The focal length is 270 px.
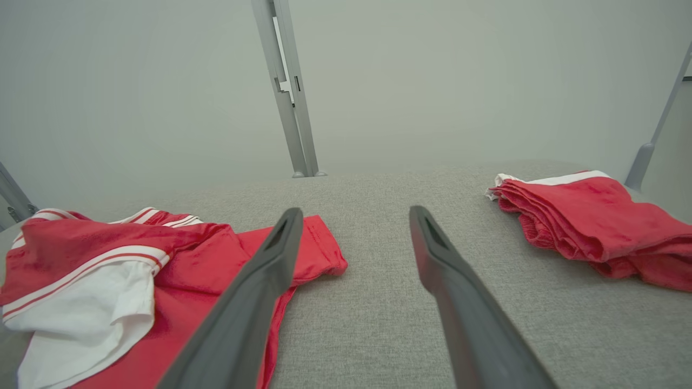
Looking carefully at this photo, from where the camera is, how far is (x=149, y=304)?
0.674ft

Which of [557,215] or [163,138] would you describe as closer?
[557,215]

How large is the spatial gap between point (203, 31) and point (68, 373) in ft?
2.280

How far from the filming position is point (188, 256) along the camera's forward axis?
25.6 centimetres

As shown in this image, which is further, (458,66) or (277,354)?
(458,66)

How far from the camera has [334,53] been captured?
2.062 ft

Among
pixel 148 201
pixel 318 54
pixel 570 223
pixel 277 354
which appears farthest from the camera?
pixel 318 54

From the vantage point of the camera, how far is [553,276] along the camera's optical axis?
0.742ft

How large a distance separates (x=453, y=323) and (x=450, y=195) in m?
0.308

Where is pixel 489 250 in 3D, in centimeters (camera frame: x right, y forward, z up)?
(14.1, 25.9, -5.5)

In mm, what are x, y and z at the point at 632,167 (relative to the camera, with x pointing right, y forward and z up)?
(848, 746, 79)

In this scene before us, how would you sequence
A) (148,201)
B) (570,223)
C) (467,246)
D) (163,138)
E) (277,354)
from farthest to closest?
(163,138) > (148,201) > (467,246) > (570,223) > (277,354)

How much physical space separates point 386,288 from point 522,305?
10.8cm

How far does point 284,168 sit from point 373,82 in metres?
0.352

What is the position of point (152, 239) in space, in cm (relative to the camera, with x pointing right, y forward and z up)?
(-18.2, 24.8, -4.3)

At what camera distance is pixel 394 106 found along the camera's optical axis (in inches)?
27.01

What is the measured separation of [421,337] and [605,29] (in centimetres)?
83.1

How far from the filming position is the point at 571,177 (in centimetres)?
31.2

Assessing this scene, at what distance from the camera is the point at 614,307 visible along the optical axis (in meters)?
0.197

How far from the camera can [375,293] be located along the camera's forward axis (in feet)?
0.756

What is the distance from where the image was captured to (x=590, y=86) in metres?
0.645

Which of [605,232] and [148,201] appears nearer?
[605,232]

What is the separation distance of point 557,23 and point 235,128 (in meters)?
0.832
